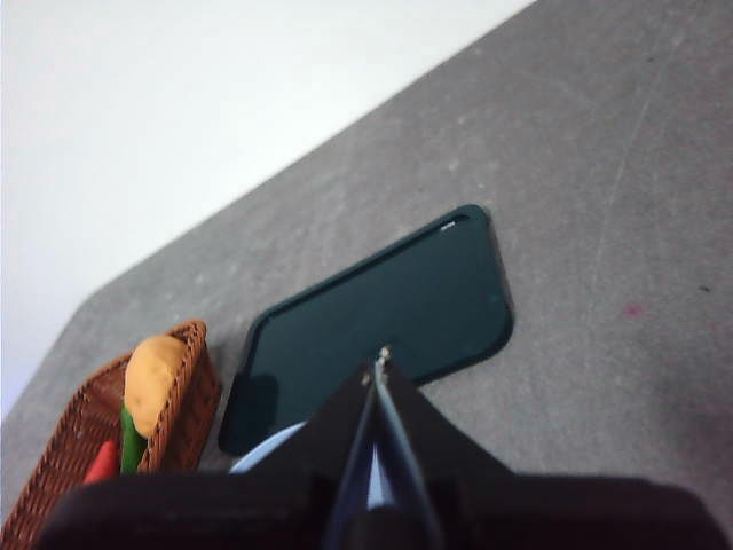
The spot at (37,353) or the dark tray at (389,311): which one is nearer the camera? The dark tray at (389,311), by the look of it.
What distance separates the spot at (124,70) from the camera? Close to 745 mm.
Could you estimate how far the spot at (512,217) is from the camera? Looks like 408 mm.
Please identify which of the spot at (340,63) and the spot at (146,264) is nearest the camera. I'd say the spot at (340,63).
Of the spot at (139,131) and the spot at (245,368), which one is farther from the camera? It's the spot at (139,131).
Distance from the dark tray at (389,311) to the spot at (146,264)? 690 mm or so.
